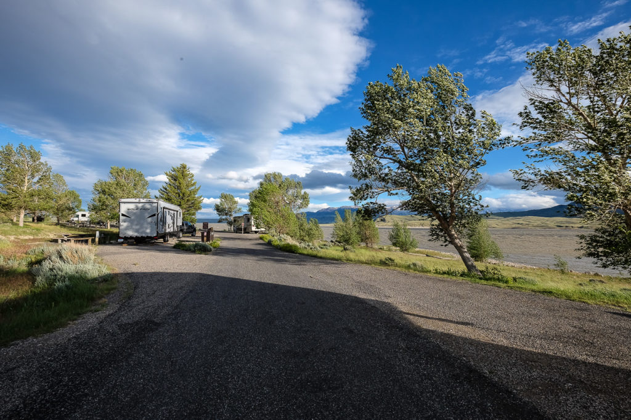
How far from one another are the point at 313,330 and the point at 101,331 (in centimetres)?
397

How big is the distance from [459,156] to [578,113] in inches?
182

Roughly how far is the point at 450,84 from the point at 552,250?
69704 millimetres

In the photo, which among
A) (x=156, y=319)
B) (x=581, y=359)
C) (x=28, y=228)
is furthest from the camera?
(x=28, y=228)

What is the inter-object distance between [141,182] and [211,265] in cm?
5209

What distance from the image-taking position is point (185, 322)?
533cm

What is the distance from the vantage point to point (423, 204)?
1439 cm

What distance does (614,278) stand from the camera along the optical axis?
73.1 feet

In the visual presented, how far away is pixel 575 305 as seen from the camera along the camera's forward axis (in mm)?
6984

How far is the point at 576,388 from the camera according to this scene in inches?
129

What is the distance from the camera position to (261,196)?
1561 inches

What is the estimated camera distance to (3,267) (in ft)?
30.5

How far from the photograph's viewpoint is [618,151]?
32.5 feet

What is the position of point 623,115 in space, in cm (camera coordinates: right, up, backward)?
(1040, 319, -877)

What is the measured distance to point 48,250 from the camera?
12148 millimetres

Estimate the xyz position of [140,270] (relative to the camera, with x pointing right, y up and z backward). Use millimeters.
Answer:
(-7102, -2468, -10578)

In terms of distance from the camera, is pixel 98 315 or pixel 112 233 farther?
pixel 112 233

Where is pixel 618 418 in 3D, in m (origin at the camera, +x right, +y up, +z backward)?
(3.26, -2.24, -2.80)

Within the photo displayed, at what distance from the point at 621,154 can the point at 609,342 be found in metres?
9.30

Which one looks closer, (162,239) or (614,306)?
(614,306)

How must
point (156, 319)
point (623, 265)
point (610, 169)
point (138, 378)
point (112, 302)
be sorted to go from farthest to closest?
point (623, 265) > point (610, 169) > point (112, 302) > point (156, 319) > point (138, 378)

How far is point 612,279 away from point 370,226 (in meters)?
29.3
